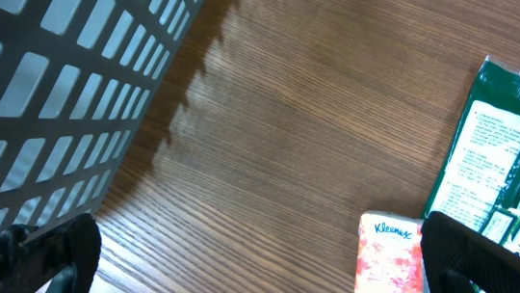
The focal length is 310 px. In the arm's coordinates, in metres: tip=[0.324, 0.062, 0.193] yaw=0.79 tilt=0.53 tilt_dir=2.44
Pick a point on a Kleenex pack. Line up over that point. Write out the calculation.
Kleenex pack: at (389, 254)
Spot straight below the gripper: (271, 172)
Offset right in the image ~ 0.102 m
Offset up in the image ~ -0.066 m
Image right, in the arm's axes = (cos(yaw), sin(yaw)) = (cos(0.79), sin(0.79)) = (0.704, 0.710)
Image up, in the arm's axes = (-sin(yaw), cos(yaw)) = (-0.710, 0.704)
Move = offset right * image right + offset up * image up = 0.102 * (0.704, 0.710) + (-0.066) * (-0.710, 0.704) = (0.119, 0.026) m
Target = tip + move = (0.324, 0.062) + (0.119, 0.026) = (0.443, 0.088) m
Distance to move = sqrt(0.119**2 + 0.026**2) = 0.122 m
Already lined up (within 0.02 m)? 0.122 >= 0.02, so no
